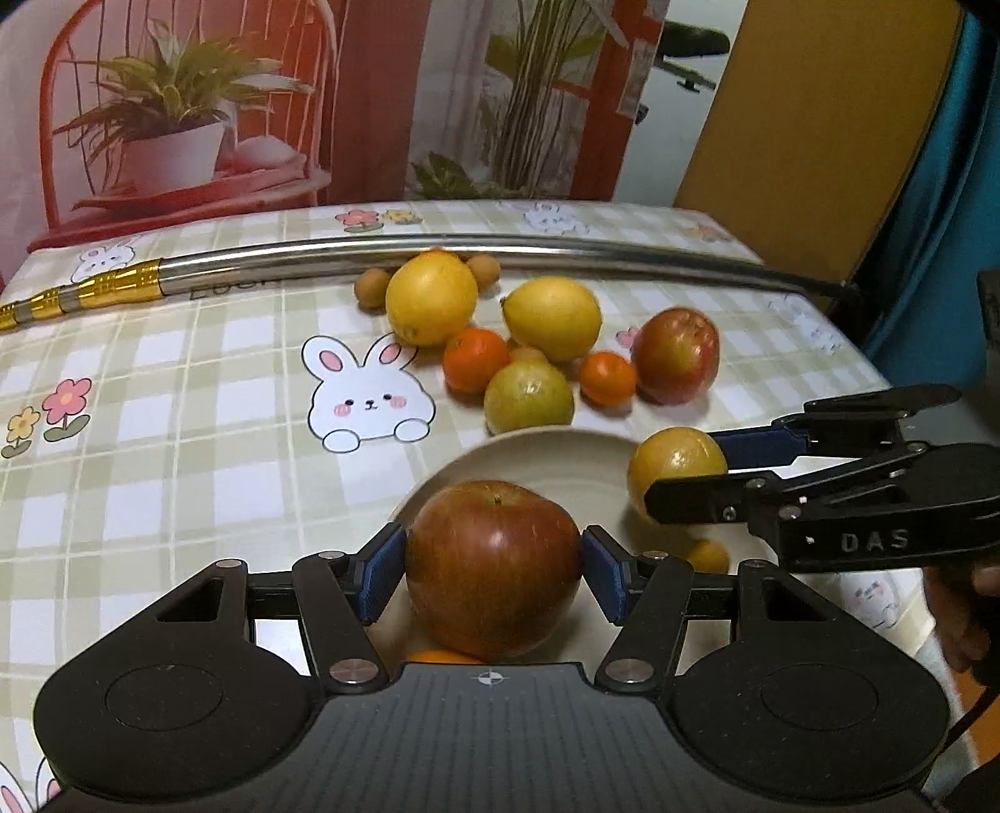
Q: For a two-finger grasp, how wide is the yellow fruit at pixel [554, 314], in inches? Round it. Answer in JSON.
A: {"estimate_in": 2}
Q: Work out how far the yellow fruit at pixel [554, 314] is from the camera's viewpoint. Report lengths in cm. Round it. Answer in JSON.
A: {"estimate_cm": 27}
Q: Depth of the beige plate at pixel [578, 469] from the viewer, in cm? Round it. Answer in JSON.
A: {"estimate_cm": 23}
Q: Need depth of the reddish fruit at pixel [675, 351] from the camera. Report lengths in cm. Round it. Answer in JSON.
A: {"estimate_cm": 27}
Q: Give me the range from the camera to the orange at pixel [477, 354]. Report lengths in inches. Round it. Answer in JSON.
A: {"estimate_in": 10}
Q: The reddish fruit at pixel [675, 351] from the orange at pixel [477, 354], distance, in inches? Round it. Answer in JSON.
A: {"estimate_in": 5}
